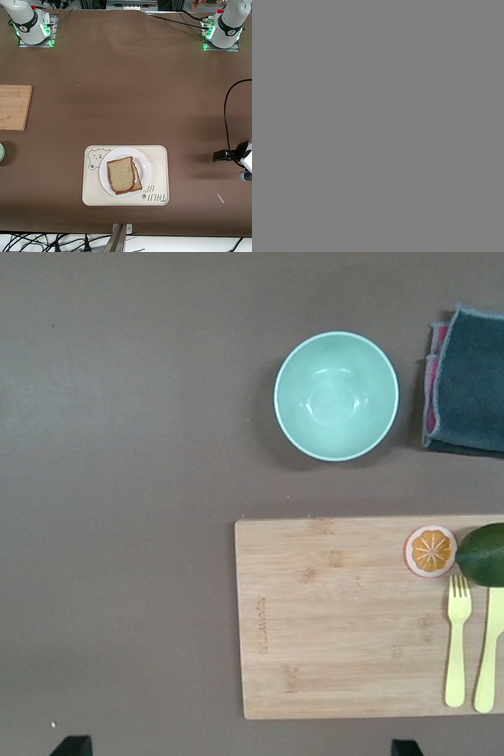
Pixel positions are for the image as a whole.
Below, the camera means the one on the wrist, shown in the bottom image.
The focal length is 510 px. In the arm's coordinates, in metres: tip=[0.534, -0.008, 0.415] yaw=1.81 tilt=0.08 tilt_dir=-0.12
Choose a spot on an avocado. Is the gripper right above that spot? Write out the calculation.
Avocado: at (501, 554)
Spot straight below the gripper: (276, 554)
Offset right in the image ≈ 0.224 m
Offset up in the image ≈ 0.007 m
Image right, in the arm's axes = (cos(yaw), sin(yaw)) = (cos(1.81), sin(1.81)) = (-0.237, 0.972)
Image up, in the arm's axes = (-sin(yaw), cos(yaw)) = (-0.972, -0.237)
Move = offset right × image right + offset up × image up = 0.224 × (-0.237, 0.972) + 0.007 × (-0.972, -0.237) = (-0.060, 0.216) m
New position = tip + move = (0.534, -0.008) + (-0.060, 0.216) = (0.474, 0.208) m
Distance to move = √((-0.060)² + 0.216²) = 0.224 m
Lined up (within 0.02 m)? 0.224 ≥ 0.02, so no
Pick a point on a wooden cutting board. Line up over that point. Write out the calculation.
Wooden cutting board: at (343, 619)
Spot straight below the gripper: (276, 554)
Offset right in the image ≈ 0.074 m
Offset up in the image ≈ -0.076 m
Image right, in the arm's axes = (cos(yaw), sin(yaw)) = (cos(1.81), sin(1.81)) = (-0.237, 0.972)
Image up, in the arm's axes = (-sin(yaw), cos(yaw)) = (-0.972, -0.237)
Move = offset right × image right + offset up × image up = 0.074 × (-0.237, 0.972) + (-0.076) × (-0.972, -0.237) = (0.056, 0.090) m
New position = tip + move = (0.534, -0.008) + (0.056, 0.090) = (0.590, 0.082) m
Distance to move = √(0.056² + 0.090²) = 0.106 m
Lined up before the move (within 0.02 m)? 0.106 ≥ 0.02, so no
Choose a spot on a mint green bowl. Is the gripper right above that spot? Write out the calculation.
Mint green bowl: at (335, 396)
Spot straight below the gripper: (276, 554)
Offset right in the image ≈ 0.063 m
Offset up in the image ≈ 0.166 m
Image right, in the arm's axes = (cos(yaw), sin(yaw)) = (cos(1.81), sin(1.81)) = (-0.237, 0.972)
Image up, in the arm's axes = (-sin(yaw), cos(yaw)) = (-0.972, -0.237)
Move = offset right × image right + offset up × image up = 0.063 × (-0.237, 0.972) + 0.166 × (-0.972, -0.237) = (-0.176, 0.022) m
New position = tip + move = (0.534, -0.008) + (-0.176, 0.022) = (0.358, 0.014) m
Distance to move = √((-0.176)² + 0.022²) = 0.177 m
Lined up (within 0.02 m)? 0.177 ≥ 0.02, so no
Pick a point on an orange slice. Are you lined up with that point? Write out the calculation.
Orange slice: at (431, 550)
Spot straight below the gripper: (276, 554)
Offset right in the image ≈ 0.170 m
Offset up in the image ≈ 0.003 m
Image right, in the arm's axes = (cos(yaw), sin(yaw)) = (cos(1.81), sin(1.81)) = (-0.237, 0.972)
Image up, in the arm's axes = (-sin(yaw), cos(yaw)) = (-0.972, -0.237)
Move = offset right × image right + offset up × image up = 0.170 × (-0.237, 0.972) + 0.003 × (-0.972, -0.237) = (-0.043, 0.165) m
New position = tip + move = (0.534, -0.008) + (-0.043, 0.165) = (0.491, 0.157) m
Distance to move = √((-0.043)² + 0.165²) = 0.171 m
Lined up (within 0.02 m)? 0.171 ≥ 0.02, so no
